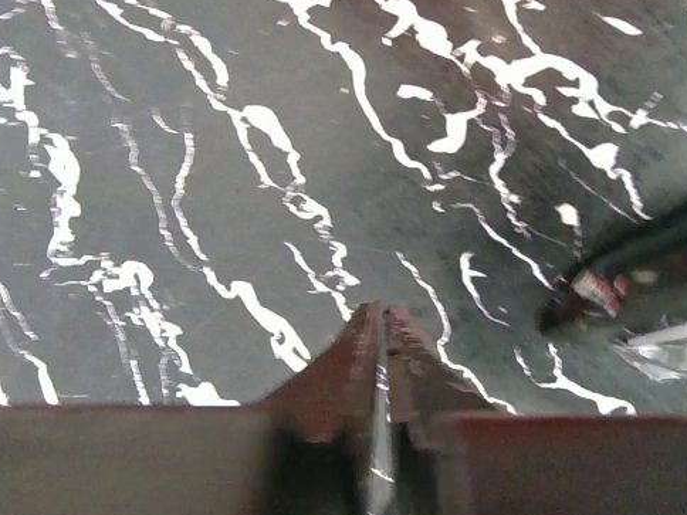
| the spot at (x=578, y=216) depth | 17 centimetres. |
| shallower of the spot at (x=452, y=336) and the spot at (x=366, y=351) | The spot at (x=366, y=351). |
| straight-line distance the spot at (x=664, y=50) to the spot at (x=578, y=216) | 5 centimetres. |
